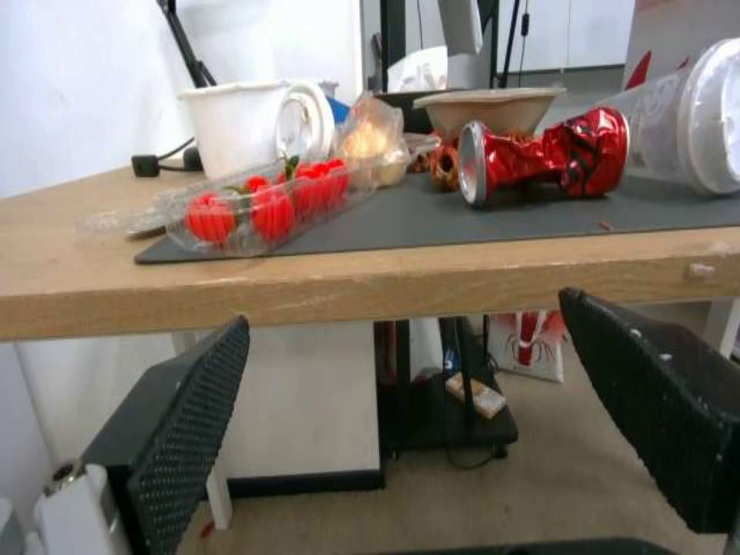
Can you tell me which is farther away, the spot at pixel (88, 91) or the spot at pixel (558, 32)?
The spot at pixel (558, 32)

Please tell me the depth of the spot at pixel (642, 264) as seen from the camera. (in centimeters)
Approximately 20.3 centimeters

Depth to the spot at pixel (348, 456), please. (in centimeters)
Approximately 103.3 centimeters

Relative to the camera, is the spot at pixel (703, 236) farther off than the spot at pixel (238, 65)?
No

